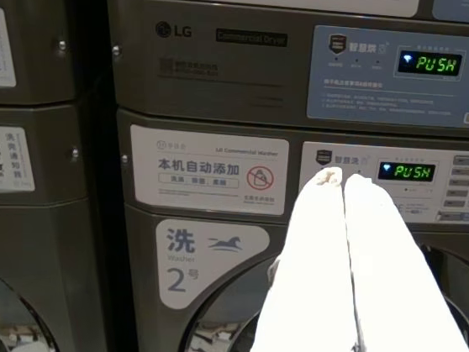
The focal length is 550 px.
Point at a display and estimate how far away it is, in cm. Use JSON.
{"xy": [420, 63], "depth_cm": 59.3}
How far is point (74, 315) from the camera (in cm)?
80.2
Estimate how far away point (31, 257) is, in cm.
73.5
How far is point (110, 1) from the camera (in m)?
0.57
